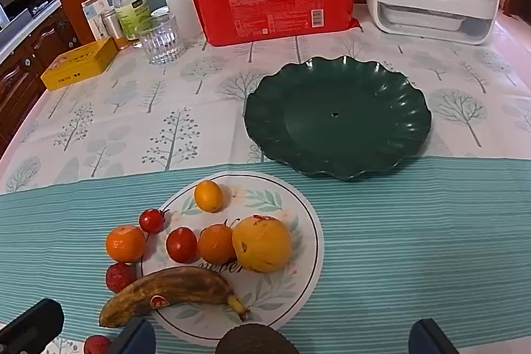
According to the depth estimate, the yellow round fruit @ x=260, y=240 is 29 centimeters from the camera.
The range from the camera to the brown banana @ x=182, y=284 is 29 centimeters.
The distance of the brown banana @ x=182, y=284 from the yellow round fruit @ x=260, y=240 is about 8 centimeters.
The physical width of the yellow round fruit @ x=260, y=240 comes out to 5 centimeters.
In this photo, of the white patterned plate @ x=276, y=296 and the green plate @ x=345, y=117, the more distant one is the green plate.
